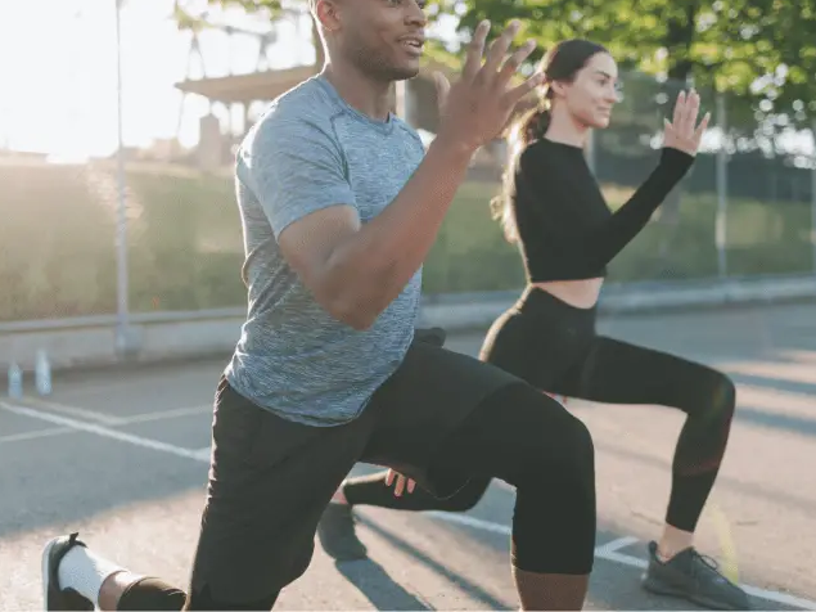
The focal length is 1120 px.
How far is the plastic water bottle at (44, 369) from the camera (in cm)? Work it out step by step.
Edges: (42, 348), (43, 395)
True size ≈ 39.1 cm
Size in the image = sqrt((43 - 42)^2 + (395 - 348)^2) = 47 px
Depth = focal length * true size / size in the image = 1120 * 39.1 / 47 = 931.7 cm
